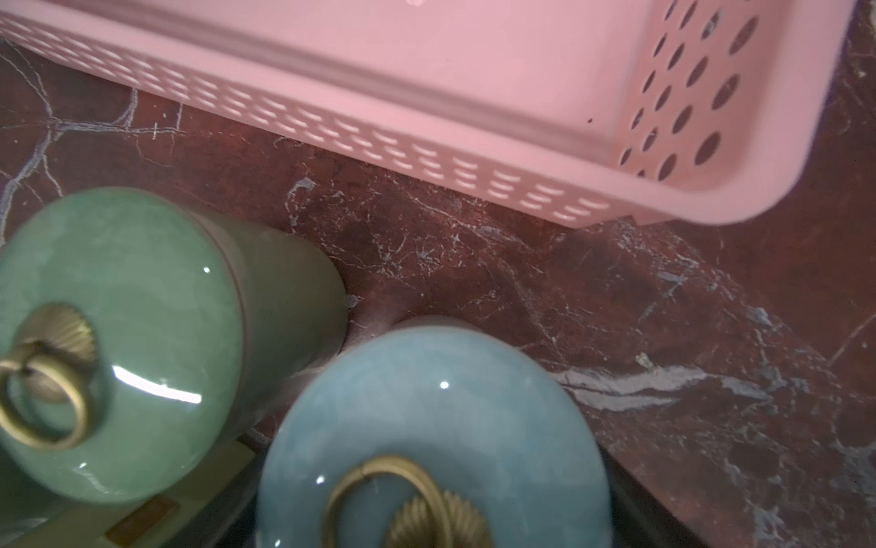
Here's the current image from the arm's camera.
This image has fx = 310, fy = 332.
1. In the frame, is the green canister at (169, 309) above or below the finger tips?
above
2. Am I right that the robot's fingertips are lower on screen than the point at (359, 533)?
no
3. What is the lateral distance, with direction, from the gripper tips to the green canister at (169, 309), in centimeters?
6.5 to the left
